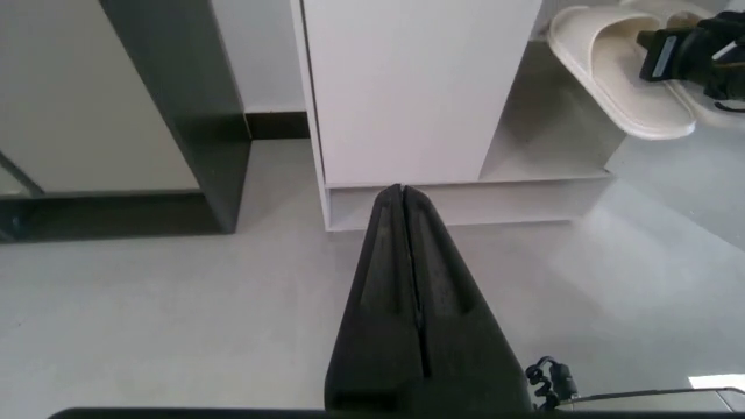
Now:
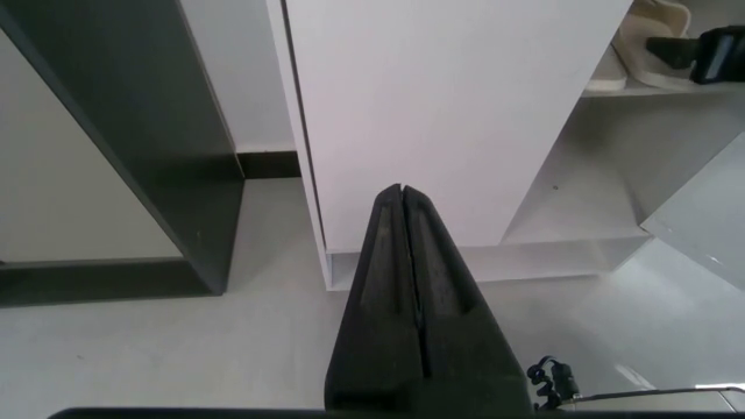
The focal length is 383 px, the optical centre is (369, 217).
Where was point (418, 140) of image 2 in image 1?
[402, 69]
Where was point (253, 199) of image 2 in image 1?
[259, 158]
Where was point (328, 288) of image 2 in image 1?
[327, 227]
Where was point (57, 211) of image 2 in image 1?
[99, 137]
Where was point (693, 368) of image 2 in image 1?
[651, 297]
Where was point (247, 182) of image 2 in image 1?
[254, 142]
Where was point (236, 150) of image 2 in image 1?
[245, 110]
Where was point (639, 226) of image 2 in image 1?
[603, 167]
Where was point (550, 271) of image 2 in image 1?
[527, 216]
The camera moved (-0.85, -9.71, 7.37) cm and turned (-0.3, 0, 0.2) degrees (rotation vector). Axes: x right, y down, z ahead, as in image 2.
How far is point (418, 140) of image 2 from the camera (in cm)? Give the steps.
Same point in image 1: (402, 69)
Lens distortion: small
Corrected for the turn = (402, 69) rotated by (0.3, 0, -0.2) degrees = (402, 67)
Disparity in y = 67 − 140 = -73 px
Pixels from centre = 67 − 217 = -150 px
Depth = (focal length × move down − pixels from centre × move ahead) ÷ disparity = (383 × (-9.71) − (-150) × 7.37) ÷ (-73) = (-3718.93 − (-1105.5)) ÷ (-73) = -2613.43 ÷ (-73) = 35.8 cm
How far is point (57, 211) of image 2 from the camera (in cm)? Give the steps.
Same point in image 1: (99, 137)
Lens distortion: small
Corrected for the turn = (99, 137) rotated by (0.3, 0, -0.2) degrees = (98, 136)
Disparity in y = 136 − 211 = -75 px
Pixels from centre = 136 − 217 = -81 px
Depth = (focal length × move down − pixels from centre × move ahead) ÷ disparity = (383 × (-9.71) − (-81) × 7.37) ÷ (-75) = (-3718.93 − (-596.97)) ÷ (-75) = -3121.96 ÷ (-75) = 41.6 cm
